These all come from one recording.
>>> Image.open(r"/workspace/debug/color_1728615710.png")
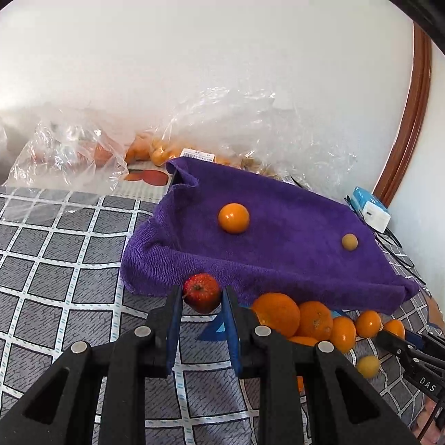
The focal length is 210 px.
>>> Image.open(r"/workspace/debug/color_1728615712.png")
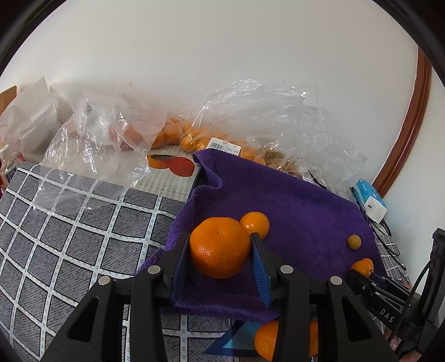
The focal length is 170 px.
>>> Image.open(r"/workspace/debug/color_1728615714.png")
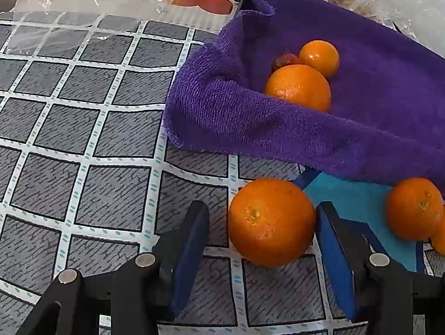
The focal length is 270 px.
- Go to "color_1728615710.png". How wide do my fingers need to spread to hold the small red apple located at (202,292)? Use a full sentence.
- Edge to edge, the small red apple located at (202,292) spans 0.9 inches.
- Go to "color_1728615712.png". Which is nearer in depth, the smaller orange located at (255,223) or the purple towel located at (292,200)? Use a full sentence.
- Looking at the smaller orange located at (255,223) and the purple towel located at (292,200), the camera sits closer to the smaller orange.
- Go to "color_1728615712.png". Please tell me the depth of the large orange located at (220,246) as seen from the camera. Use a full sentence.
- The depth of the large orange located at (220,246) is 3.9 inches.
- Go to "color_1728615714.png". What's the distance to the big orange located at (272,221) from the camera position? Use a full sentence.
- The big orange located at (272,221) appears at a camera distance of 4.1 inches.
